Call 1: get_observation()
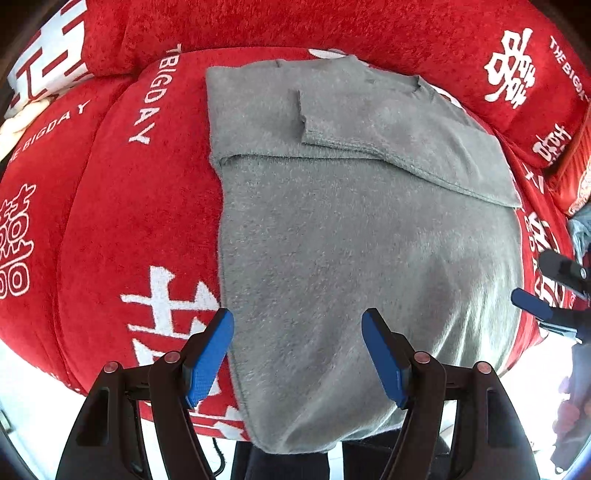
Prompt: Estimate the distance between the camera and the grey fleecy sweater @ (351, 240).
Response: 0.178 m.

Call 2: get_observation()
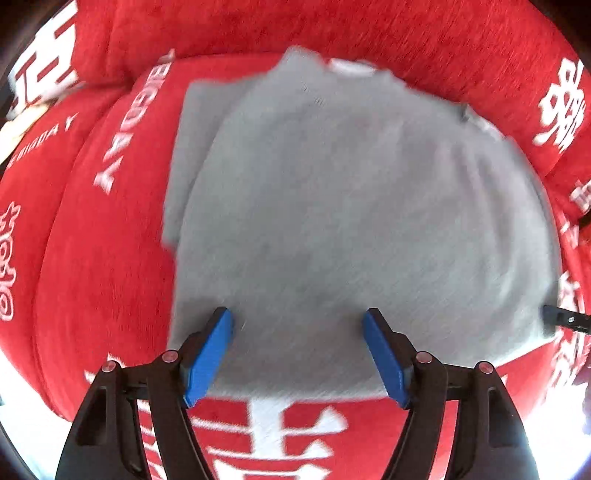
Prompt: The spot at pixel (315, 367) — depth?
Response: About 0.114 m from the camera.

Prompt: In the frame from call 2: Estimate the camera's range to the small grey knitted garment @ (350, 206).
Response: 0.132 m from the camera.

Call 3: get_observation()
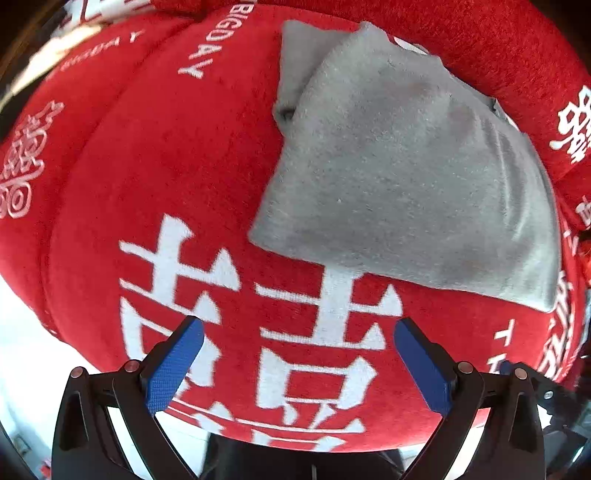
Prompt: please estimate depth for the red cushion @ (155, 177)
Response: I'd estimate 0.131 m.

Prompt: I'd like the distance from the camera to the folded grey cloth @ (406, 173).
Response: It's 0.144 m away.

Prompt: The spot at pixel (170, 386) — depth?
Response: Around 0.068 m.

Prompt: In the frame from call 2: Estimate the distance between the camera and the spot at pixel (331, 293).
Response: Somewhere near 0.123 m.

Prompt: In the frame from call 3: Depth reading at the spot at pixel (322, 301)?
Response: 0.137 m.

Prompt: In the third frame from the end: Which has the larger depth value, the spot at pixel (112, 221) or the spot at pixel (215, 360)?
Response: My answer is the spot at pixel (112, 221).

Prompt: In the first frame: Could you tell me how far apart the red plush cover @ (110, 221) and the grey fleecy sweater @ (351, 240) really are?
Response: About 0.223 m, straight-line.

